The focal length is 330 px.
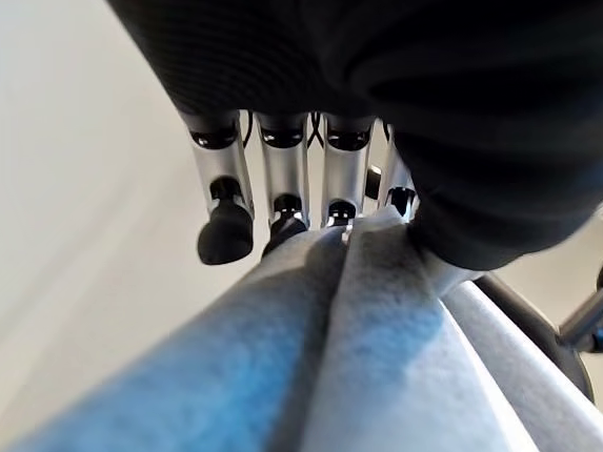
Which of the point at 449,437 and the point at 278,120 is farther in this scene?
the point at 278,120

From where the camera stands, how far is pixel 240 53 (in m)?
0.08

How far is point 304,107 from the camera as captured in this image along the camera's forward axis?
0.297 feet

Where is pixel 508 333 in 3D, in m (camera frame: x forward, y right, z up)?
(0.077, 0.051, -0.026)

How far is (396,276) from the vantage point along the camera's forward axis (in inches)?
3.21

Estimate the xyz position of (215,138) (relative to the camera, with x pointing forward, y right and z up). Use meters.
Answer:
(0.125, -0.031, 0.032)

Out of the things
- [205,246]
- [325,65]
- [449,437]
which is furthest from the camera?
[205,246]

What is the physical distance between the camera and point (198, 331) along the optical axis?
0.06 meters

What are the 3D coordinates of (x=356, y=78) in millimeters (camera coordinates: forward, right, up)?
(64, 10, 28)

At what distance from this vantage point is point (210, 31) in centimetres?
7.2

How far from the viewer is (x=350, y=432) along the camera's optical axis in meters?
0.05

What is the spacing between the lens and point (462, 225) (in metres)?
0.08

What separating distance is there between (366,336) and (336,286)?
0.02 m

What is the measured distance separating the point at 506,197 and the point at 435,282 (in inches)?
1.24

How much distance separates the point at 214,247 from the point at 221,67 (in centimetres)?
6.8

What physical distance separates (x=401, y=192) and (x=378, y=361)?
0.09 metres

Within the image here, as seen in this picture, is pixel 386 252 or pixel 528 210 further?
pixel 386 252

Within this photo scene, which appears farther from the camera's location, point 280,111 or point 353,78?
point 280,111

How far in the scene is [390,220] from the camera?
0.10 meters

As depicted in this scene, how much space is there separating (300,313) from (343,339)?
0.01 metres

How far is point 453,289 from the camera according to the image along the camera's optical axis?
0.298ft

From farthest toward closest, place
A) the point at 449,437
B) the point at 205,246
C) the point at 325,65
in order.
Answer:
the point at 205,246
the point at 325,65
the point at 449,437
